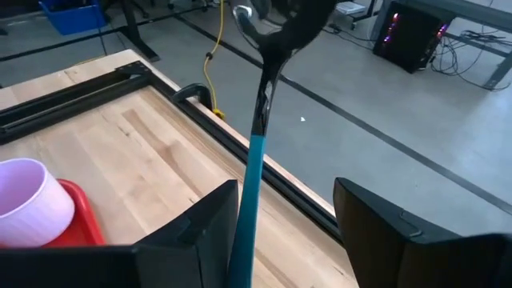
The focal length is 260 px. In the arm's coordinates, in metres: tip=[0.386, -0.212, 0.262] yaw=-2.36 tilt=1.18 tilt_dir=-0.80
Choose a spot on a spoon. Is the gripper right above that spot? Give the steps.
Spoon: at (255, 160)
Going straight down, the gripper lands: below the picture
Offset right in the picture ≈ -0.013 m
Offset up in the picture ≈ 0.004 m
Picture right, in the arm's axes = (cos(yaw), sin(yaw)) = (cos(-2.36), sin(-2.36)) = (-0.710, -0.704)
Picture up, in the arm's axes = (-sin(yaw), cos(yaw)) = (0.704, -0.710)
Move = offset right × picture right + offset up × picture up = -0.013 × (-0.710, -0.704) + 0.004 × (0.704, -0.710) = (0.012, 0.006) m
Goal = tip + move = (0.386, -0.212) + (0.012, 0.006) = (0.398, -0.206) m
Length of the move = √(0.012² + 0.006²) = 0.013 m
Lined up (within 0.02 m)? 0.013 < 0.02, so yes
